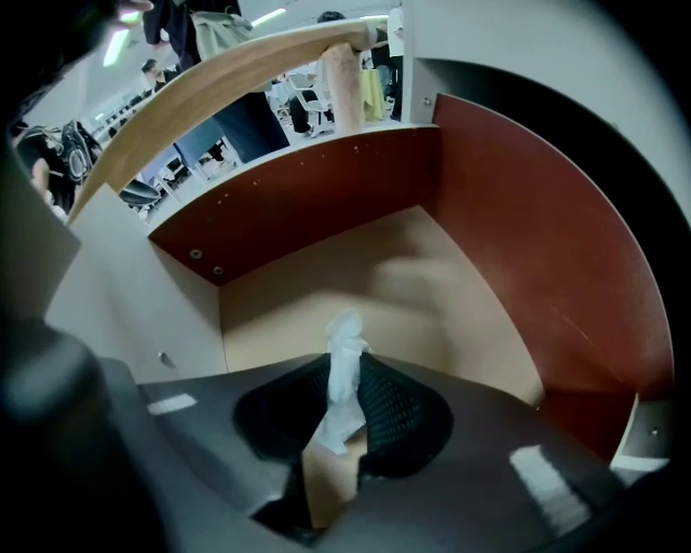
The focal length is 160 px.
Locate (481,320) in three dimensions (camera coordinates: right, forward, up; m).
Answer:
(0.124, 0.123, -0.044)

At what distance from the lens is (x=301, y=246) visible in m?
0.17

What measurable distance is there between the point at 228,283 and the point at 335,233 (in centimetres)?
13.9

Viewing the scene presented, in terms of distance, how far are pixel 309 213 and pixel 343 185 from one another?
1.60 inches

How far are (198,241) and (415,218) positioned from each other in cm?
22.7

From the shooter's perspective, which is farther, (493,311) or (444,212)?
(444,212)

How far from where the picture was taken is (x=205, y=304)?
13.8 centimetres

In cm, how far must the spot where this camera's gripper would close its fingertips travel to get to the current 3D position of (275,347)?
6.7

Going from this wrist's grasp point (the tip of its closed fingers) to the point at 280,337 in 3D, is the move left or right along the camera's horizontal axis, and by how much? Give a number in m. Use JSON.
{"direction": "left", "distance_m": 0.055}

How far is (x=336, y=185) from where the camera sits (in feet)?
0.43

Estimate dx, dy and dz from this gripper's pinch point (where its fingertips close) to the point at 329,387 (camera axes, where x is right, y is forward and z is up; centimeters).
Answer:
(-0.5, -1.2, -2.3)

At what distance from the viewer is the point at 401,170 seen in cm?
13.8

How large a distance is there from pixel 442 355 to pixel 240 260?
21.3 cm

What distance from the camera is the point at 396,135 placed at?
0.11m

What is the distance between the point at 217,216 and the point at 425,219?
0.21m

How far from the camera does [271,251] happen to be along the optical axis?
16.1 centimetres

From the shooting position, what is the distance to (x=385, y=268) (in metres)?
0.16

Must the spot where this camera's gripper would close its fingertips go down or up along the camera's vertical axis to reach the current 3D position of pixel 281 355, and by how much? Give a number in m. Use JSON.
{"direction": "down", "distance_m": 0.023}

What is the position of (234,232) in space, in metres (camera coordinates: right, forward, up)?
(-0.102, 0.127, 0.036)

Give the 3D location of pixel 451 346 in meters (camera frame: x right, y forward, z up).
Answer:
(0.090, 0.119, -0.063)

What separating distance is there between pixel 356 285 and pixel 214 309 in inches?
6.21

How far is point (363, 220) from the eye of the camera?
0.18 metres

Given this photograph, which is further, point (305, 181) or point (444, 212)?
point (444, 212)

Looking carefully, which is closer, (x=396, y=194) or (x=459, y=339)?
(x=459, y=339)

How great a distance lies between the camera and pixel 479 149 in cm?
8.5
